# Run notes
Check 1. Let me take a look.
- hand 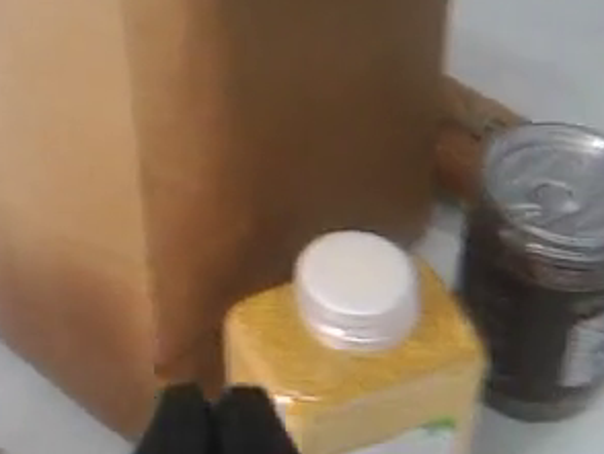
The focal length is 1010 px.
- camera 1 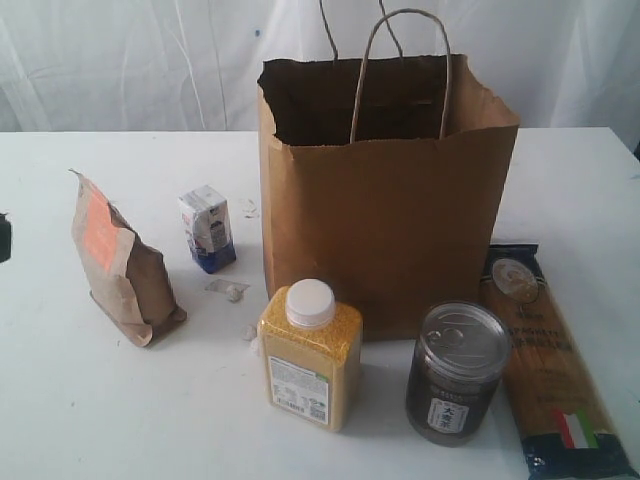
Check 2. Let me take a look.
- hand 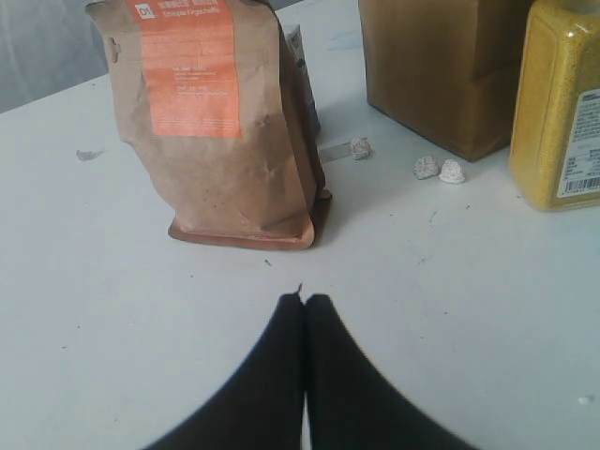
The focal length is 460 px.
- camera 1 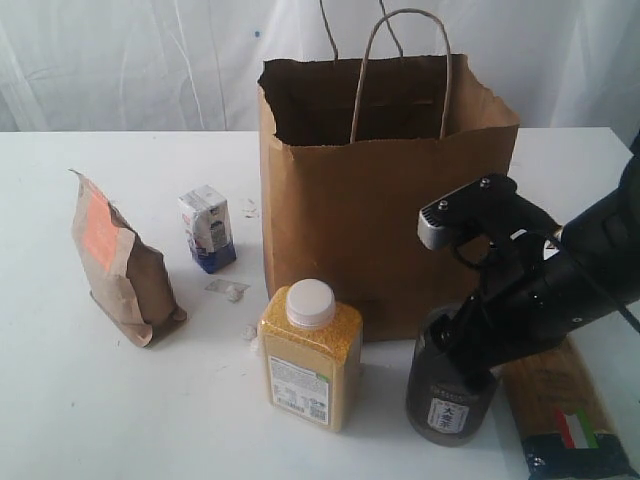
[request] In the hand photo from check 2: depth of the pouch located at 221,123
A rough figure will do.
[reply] The depth is 27 cm.
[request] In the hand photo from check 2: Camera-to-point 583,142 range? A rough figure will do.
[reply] Its depth is about 27 cm.
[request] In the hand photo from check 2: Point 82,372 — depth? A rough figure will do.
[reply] That's 28 cm.
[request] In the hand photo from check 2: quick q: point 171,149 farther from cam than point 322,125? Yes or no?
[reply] No.
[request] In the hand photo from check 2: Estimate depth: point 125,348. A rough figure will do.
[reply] It's roughly 29 cm from the lens.
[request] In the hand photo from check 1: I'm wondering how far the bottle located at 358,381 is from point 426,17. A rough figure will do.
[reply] approx 19 cm
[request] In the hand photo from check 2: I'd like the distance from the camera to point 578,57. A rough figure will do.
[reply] Roughly 24 cm.
